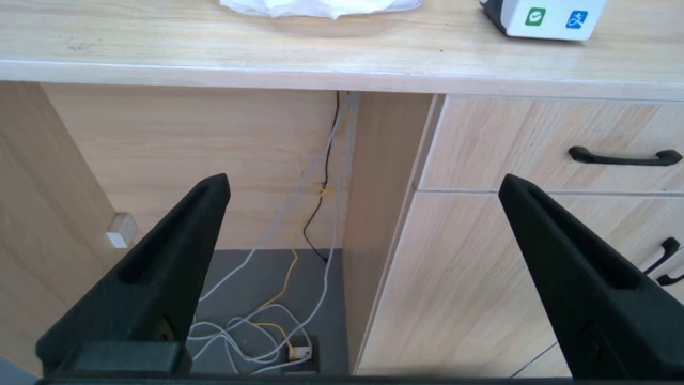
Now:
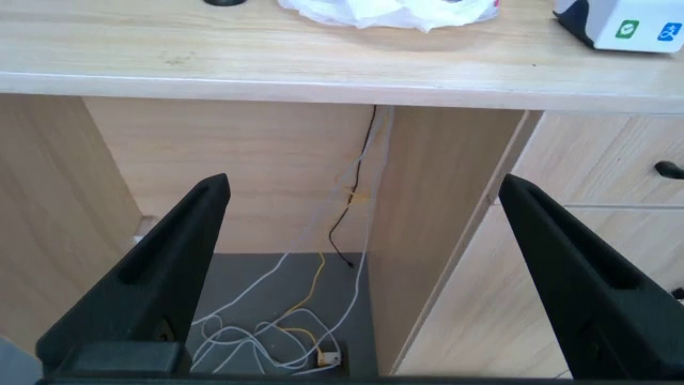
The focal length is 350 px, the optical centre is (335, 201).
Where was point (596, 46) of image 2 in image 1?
[509, 33]
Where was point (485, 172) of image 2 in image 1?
[410, 159]
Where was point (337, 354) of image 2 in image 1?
[308, 348]
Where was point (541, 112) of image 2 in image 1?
[444, 96]
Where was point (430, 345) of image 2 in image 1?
[386, 337]
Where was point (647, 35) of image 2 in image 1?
[555, 23]
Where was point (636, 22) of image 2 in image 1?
[543, 10]
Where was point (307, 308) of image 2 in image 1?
[280, 303]
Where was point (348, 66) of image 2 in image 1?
[253, 53]
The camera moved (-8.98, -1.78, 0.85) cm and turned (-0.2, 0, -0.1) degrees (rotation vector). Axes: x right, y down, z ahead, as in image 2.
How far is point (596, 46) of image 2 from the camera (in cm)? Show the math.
Match in image 1: (509, 33)
Lens distortion: too large to triangulate
Depth by eye ≈ 35.9 cm
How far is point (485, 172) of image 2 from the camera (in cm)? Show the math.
Match in image 1: (410, 159)
Lens distortion: small
Corrected for the turn = (410, 159) rotated by (0.2, 0, 0.1) degrees = (410, 158)
Shift in x = 410 − 485 = -75 px
Pixels from centre = 410 − 335 = 75 px
Depth = (focal length × move right − pixels from centre × move ahead) ÷ shift = (350 × (-8.98) − 75 × 0.85) ÷ (-75) = (-3143 − 63.75) ÷ (-75) = -3206.75 ÷ (-75) = 42.8 cm
